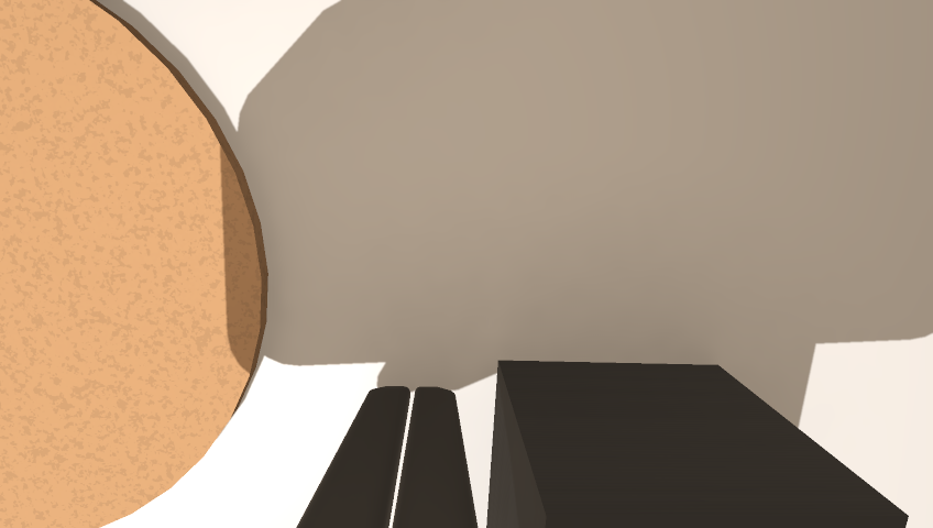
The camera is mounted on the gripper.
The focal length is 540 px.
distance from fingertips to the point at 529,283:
30 mm
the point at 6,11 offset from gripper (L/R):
left: 58 mm
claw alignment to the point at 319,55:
left: 14 mm, up: 58 mm
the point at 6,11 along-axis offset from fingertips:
5 mm
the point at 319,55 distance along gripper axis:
12 mm
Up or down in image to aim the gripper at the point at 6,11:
up
